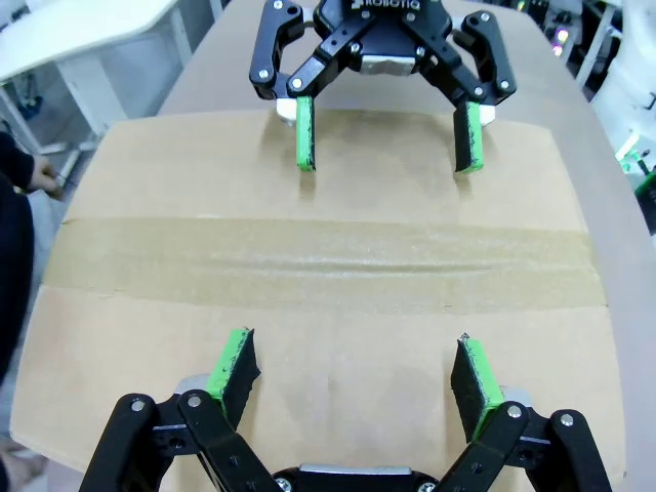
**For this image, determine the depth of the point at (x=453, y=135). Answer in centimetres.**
23.1

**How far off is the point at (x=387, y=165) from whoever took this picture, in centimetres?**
21.6

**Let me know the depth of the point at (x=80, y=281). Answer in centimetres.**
17.9

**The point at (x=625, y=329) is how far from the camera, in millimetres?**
228

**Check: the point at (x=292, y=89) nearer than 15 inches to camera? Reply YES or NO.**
YES

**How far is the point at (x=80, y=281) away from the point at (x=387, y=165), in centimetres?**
19.3

